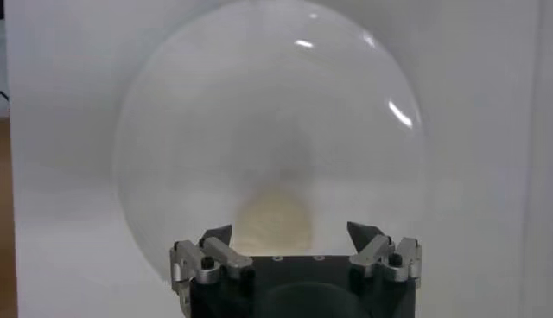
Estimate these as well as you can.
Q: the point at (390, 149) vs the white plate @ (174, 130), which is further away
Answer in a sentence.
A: Of the two, the point at (390, 149) and the white plate @ (174, 130), the farther is the point at (390, 149).
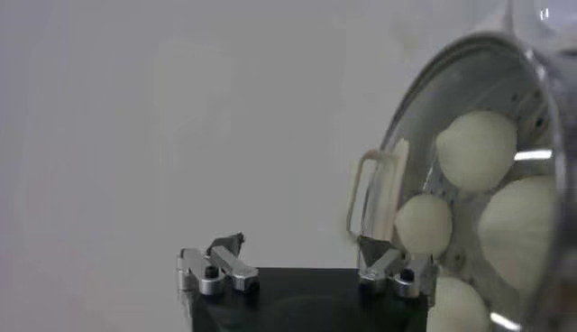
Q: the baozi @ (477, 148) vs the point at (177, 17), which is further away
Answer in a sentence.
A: Of the two, the baozi @ (477, 148) and the point at (177, 17), the farther is the point at (177, 17).
